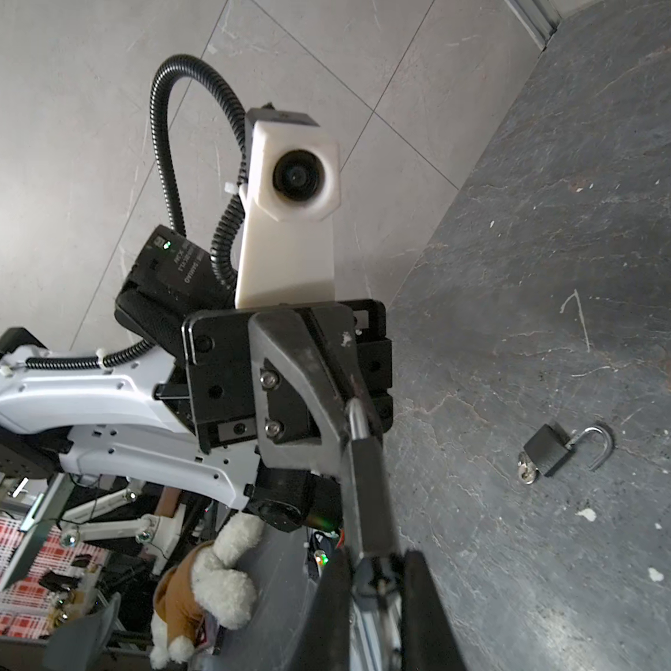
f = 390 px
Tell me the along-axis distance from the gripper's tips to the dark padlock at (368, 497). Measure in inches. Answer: 0.3 in
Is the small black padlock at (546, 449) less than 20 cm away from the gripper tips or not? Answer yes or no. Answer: No
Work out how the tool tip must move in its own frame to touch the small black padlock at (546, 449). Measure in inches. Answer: Right: 5.7 in, down: 5.1 in and forward: 7.4 in
